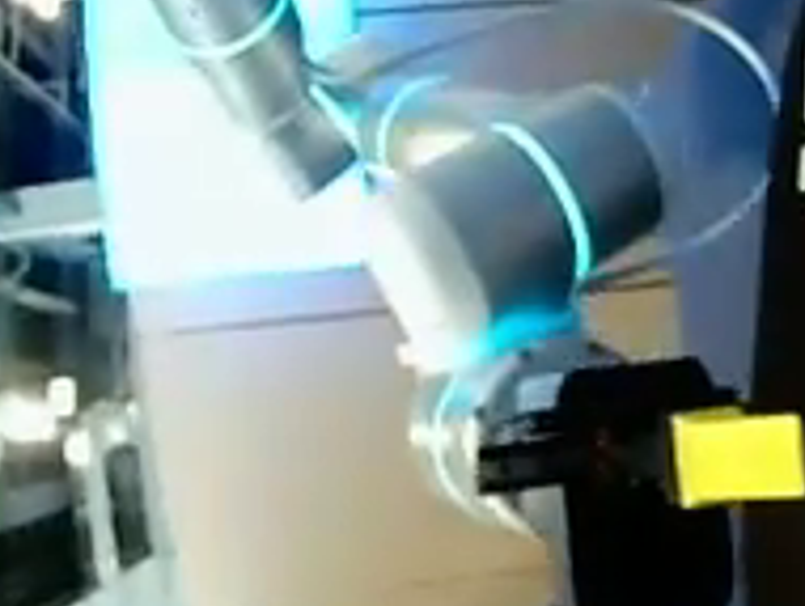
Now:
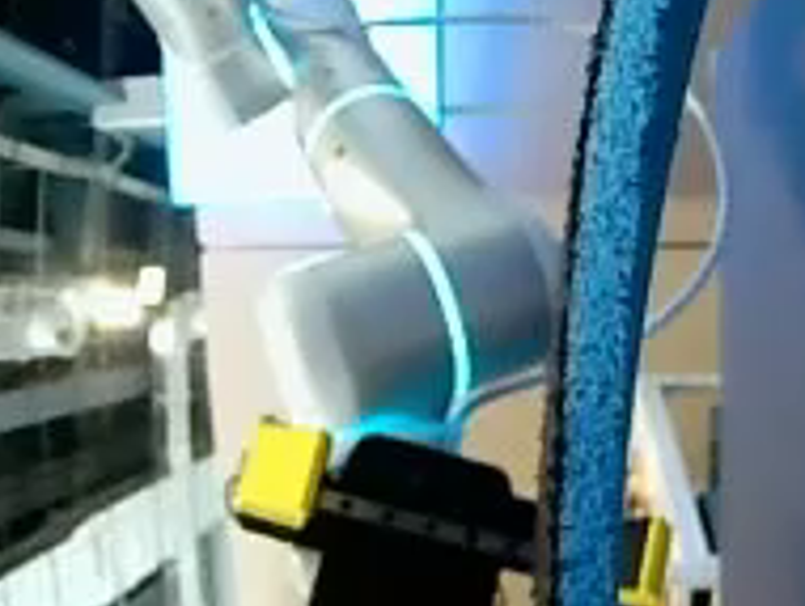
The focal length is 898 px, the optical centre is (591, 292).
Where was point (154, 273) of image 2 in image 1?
[64, 385]
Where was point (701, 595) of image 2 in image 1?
hidden
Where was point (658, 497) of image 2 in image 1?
hidden
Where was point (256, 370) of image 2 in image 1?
[197, 457]
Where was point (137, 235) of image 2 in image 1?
[43, 348]
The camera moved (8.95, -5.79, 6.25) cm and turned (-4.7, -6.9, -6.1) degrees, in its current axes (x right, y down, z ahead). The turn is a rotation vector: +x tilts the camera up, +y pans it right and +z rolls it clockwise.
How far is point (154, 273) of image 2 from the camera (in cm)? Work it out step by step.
In image 1: (64, 385)
Lens distortion: too large to triangulate
Depth ≈ 633.0 cm
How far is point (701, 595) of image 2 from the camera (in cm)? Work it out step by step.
In image 1: hidden, so can't triangulate
Depth ≈ 161.1 cm
